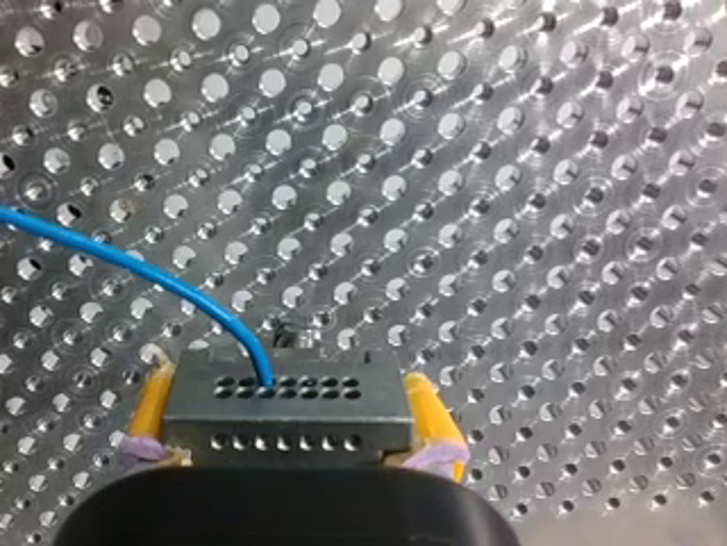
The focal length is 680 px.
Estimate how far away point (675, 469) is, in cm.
29.2
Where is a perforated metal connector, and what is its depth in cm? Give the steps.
Position in the image: (328, 419)
Opposite edges: (169, 407), (407, 407)
Apparent span = 407 - 169 = 238 px
True span ~ 4.3 cm
Distance from the camera = focal length * true span / apparent span = 680 * 4.3 / 238 = 12.3 cm
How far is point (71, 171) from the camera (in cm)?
24.8
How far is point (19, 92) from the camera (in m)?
0.237
